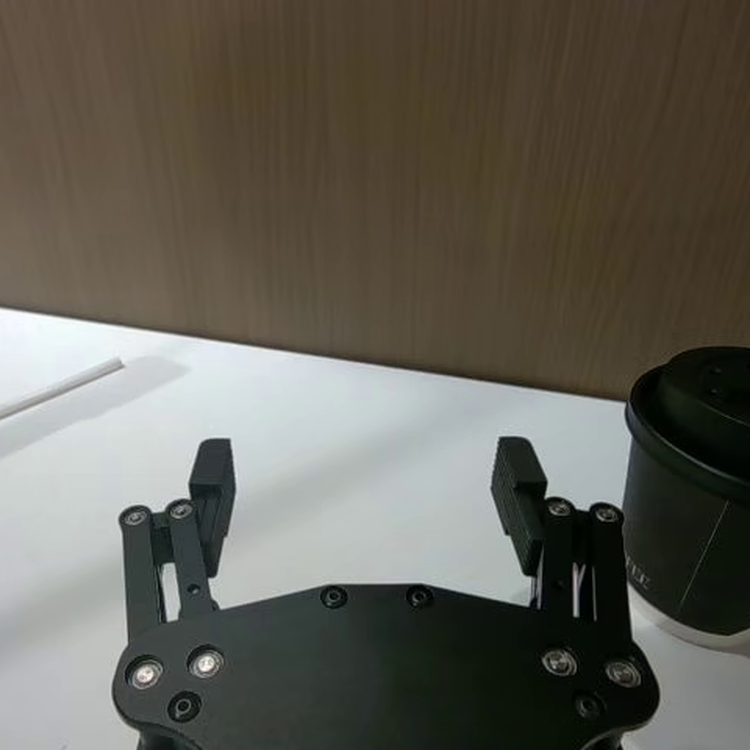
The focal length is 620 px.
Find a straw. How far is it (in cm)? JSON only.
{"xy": [35, 399], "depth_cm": 42.8}
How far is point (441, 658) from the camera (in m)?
0.110
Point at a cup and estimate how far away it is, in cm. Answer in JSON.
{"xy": [736, 471], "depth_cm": 20.2}
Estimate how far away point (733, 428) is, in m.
0.202
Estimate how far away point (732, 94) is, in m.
0.308
